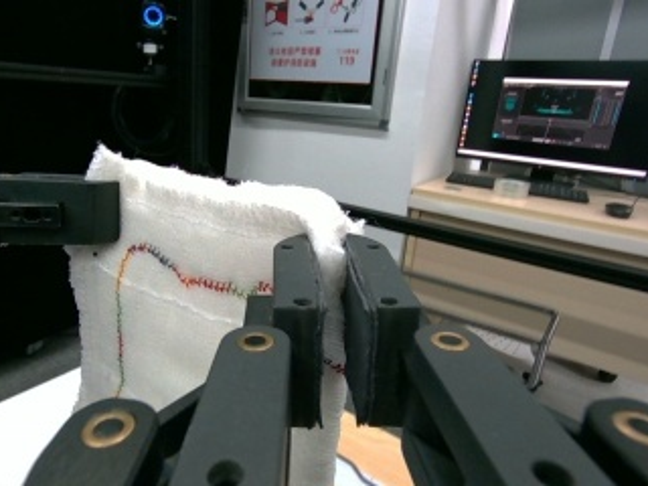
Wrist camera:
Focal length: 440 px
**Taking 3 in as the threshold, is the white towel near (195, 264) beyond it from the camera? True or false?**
True

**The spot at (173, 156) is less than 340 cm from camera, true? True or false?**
True

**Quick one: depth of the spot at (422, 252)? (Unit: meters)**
It's roughly 1.53 m from the lens.

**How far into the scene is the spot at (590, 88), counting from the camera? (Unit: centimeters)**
It's about 150 cm away.

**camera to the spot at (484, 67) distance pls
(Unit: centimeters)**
It's about 165 cm away.

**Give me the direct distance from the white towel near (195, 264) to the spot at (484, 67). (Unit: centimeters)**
It's about 175 cm.

